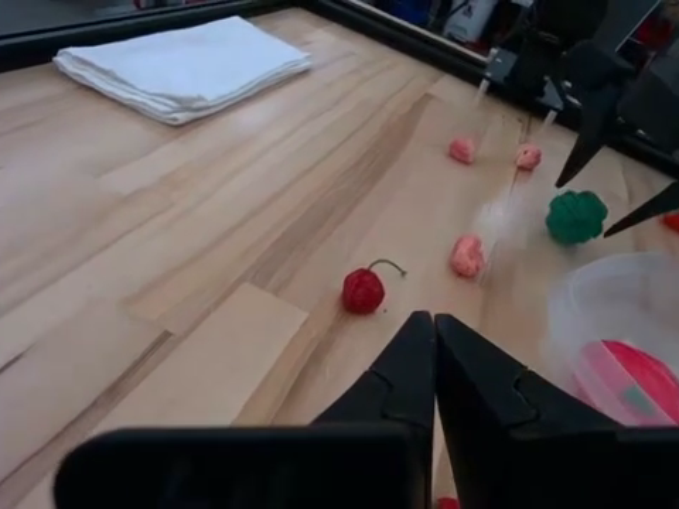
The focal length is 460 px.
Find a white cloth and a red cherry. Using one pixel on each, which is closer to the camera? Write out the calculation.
White cloth: pixel (180, 72), depth ≈ 40.1 cm
Red cherry: pixel (362, 287), depth ≈ 27.3 cm
Compare the depths: 27.3 < 40.1
Closer to the camera: red cherry
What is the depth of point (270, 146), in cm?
38.2
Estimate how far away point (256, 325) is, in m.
0.245
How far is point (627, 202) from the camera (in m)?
0.545
